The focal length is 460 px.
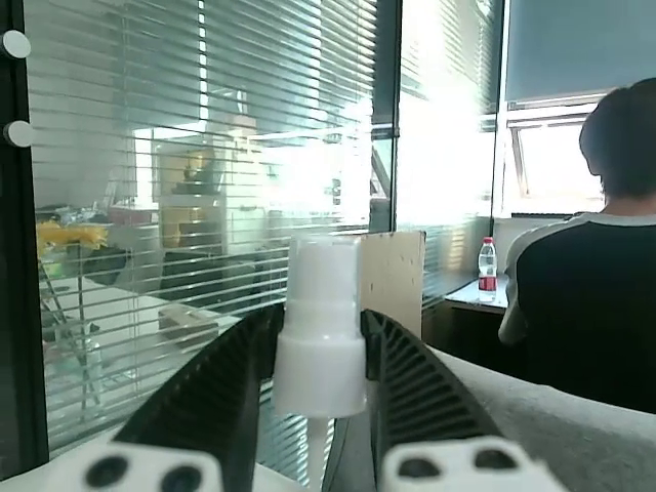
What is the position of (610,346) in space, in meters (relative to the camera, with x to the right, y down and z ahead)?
(0.475, 0.176, 0.810)

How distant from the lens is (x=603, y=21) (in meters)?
1.655

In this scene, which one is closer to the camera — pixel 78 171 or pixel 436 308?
pixel 78 171

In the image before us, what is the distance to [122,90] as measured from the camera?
24.58 inches

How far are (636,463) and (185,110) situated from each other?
69.6cm

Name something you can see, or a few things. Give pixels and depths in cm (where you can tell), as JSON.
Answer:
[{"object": "small water bottle", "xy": [486, 268]}, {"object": "roller shade", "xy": [574, 46], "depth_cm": 171.1}]

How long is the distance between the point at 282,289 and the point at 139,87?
446mm

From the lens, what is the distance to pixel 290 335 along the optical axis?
121mm

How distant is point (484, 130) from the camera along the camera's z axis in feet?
5.663

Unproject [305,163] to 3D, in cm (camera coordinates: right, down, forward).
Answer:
(-6.6, -17.0, 94.9)

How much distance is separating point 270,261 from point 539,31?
59.59 inches

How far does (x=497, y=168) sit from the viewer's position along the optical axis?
6.154 ft

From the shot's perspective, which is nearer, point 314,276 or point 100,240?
point 314,276

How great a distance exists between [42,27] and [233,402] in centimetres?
61.9

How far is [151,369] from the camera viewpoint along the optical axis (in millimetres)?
713

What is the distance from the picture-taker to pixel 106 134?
0.614m

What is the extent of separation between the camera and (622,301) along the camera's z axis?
2.576 ft
